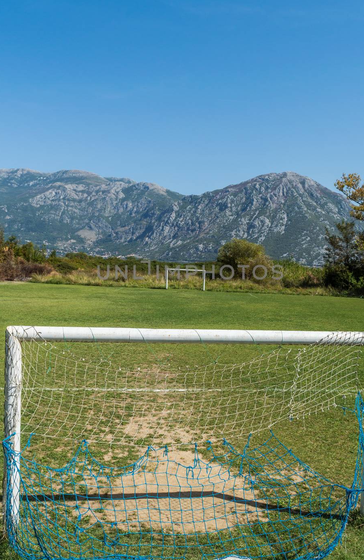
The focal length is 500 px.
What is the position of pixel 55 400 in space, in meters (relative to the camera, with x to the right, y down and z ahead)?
(-1.55, 1.48, 6.19)

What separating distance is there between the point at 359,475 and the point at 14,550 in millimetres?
2444

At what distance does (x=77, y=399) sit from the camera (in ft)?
20.5

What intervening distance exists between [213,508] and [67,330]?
1682 millimetres

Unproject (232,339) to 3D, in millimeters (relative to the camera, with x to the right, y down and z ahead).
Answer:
(345, 409, 3446)

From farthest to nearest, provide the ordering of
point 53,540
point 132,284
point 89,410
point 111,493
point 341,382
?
point 132,284
point 341,382
point 89,410
point 111,493
point 53,540

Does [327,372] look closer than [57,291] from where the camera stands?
Yes

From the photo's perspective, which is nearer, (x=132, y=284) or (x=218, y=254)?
(x=132, y=284)

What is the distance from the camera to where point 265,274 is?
3184 centimetres

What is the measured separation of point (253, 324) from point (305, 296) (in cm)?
1194

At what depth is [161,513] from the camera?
353 cm

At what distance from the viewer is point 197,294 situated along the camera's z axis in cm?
2364

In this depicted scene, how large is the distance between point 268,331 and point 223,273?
3051cm

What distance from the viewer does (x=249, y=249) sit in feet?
117

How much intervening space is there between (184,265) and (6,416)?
37.5 meters

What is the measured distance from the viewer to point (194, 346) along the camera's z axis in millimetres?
10268

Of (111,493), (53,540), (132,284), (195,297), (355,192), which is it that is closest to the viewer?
(53,540)

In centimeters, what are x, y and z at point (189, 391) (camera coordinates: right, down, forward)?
(10, 152, 680)

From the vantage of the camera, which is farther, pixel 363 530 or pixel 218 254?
pixel 218 254

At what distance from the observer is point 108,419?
5.57 metres

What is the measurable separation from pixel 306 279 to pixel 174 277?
27.0 ft

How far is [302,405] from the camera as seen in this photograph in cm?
611

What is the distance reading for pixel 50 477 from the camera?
3610mm
